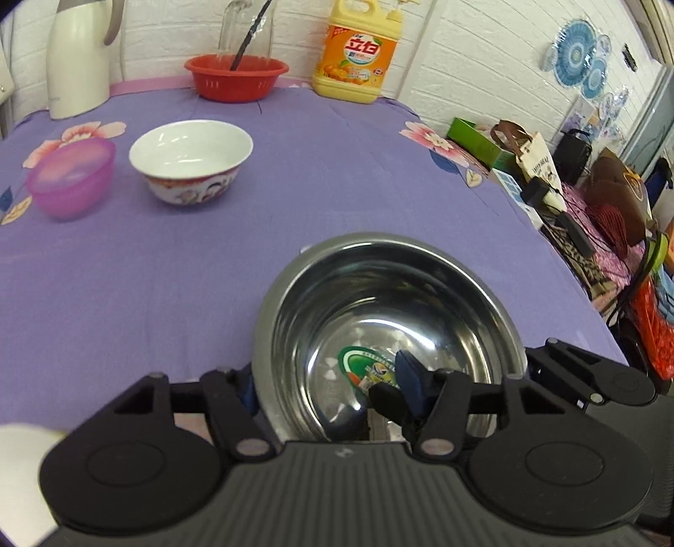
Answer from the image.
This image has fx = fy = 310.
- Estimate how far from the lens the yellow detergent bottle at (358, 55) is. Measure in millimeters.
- About 488 millimeters from the camera.
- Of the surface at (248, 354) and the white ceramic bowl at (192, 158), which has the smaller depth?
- The surface at (248, 354), it seems.
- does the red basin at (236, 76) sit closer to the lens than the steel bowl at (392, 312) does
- no
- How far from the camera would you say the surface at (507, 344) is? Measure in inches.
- 6.0 inches from the camera.
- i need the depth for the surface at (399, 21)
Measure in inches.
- About 18.0 inches from the camera.
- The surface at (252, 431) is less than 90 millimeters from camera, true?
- yes
